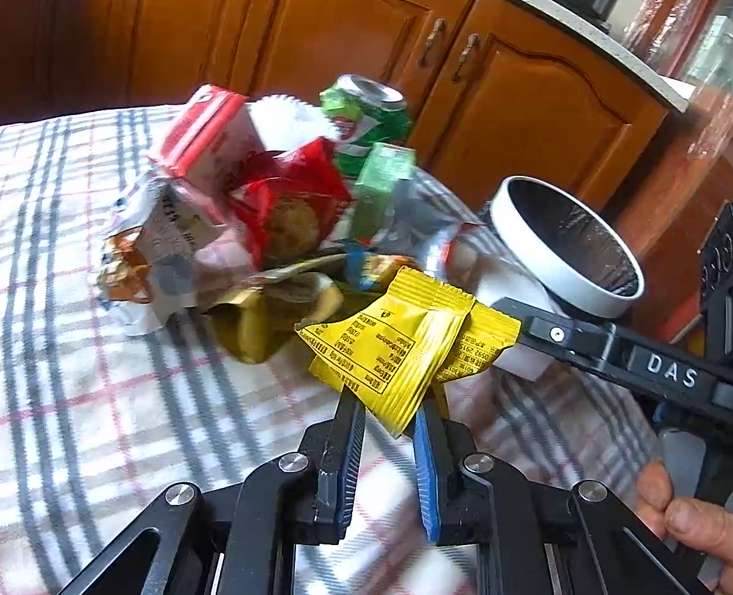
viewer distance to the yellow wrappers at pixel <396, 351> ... 11 cm
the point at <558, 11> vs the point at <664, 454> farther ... the point at <558, 11>
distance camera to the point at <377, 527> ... 13 cm
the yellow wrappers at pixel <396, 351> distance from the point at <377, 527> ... 8 cm
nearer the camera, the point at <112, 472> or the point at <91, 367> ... the point at <112, 472>
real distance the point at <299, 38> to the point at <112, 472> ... 82 cm
